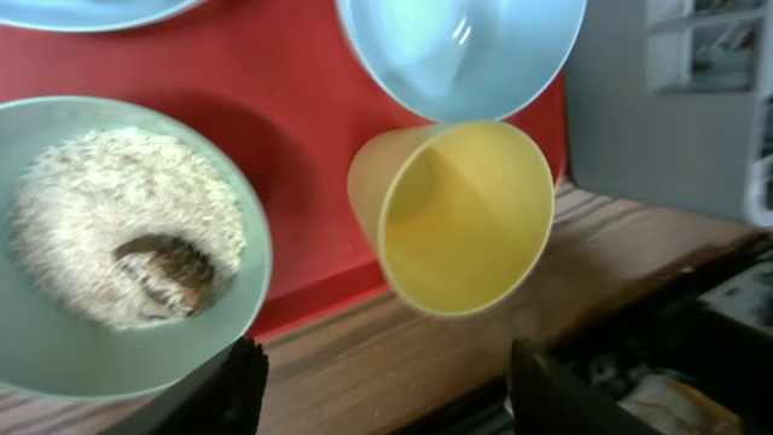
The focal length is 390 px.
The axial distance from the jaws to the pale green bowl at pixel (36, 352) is five centimetres.
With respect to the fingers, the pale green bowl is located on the left.
